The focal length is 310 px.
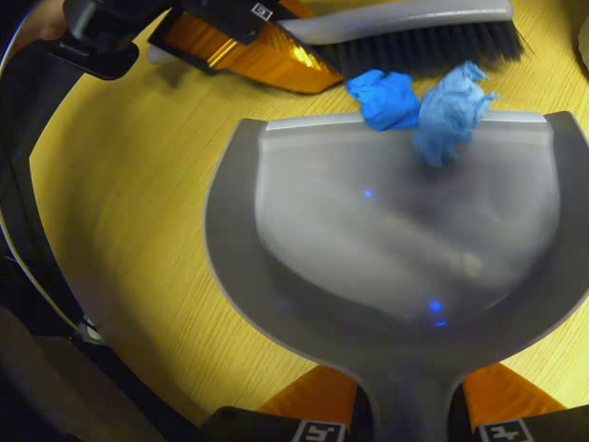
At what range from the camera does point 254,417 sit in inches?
2.94

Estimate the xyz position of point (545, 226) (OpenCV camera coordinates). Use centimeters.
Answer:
(12.4, 0.4, 11.6)

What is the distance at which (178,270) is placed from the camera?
9.07 inches

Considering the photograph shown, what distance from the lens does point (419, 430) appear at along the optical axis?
2.70 inches

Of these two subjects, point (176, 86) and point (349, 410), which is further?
point (176, 86)

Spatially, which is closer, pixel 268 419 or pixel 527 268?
pixel 268 419

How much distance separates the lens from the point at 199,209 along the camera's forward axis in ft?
0.767

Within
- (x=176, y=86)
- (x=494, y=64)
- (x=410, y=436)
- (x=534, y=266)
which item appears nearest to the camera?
(x=410, y=436)

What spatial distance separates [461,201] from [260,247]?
0.369 ft

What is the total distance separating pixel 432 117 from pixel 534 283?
112 mm

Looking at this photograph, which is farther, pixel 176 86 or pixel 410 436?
pixel 176 86

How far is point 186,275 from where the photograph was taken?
226 mm

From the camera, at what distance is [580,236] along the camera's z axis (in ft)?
0.302

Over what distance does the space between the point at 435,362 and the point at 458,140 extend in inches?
5.02

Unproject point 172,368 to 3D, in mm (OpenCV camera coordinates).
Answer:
(-117, 135, 219)

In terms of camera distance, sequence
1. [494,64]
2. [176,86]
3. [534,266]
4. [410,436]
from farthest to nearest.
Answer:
[176,86]
[494,64]
[534,266]
[410,436]

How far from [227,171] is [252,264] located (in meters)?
0.058

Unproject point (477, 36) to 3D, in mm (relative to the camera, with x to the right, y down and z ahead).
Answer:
(100, -133, 132)

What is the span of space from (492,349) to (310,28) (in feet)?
0.696

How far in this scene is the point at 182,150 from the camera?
0.847ft

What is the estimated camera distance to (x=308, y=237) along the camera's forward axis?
0.167m

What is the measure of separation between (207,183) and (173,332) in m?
0.136

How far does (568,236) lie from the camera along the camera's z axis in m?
0.101
